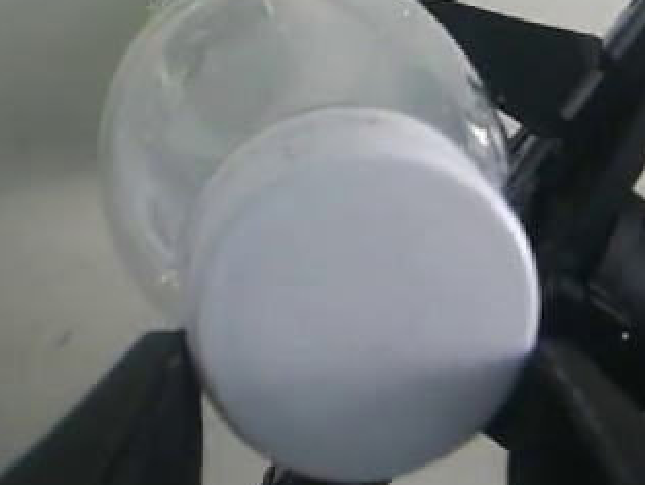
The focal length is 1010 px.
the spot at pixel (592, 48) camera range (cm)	21.2
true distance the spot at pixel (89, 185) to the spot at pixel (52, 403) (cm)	6.9
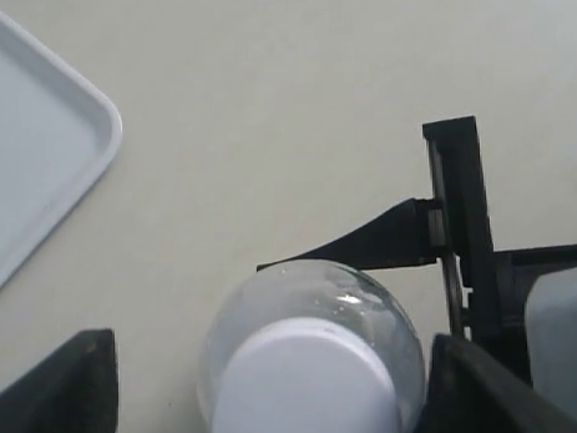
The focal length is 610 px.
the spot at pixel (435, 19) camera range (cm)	37.7
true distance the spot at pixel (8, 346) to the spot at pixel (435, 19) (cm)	31.7
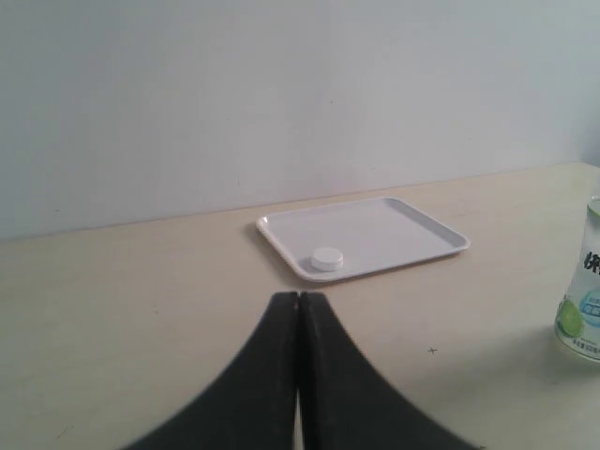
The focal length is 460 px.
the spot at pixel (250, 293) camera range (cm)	42.9
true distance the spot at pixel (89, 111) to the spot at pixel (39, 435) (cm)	31.0
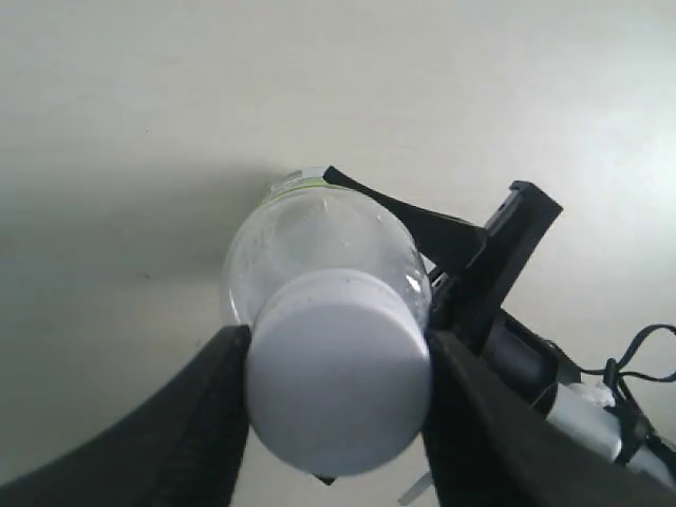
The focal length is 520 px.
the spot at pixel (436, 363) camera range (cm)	10.4
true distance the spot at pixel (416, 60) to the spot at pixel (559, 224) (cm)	17.1
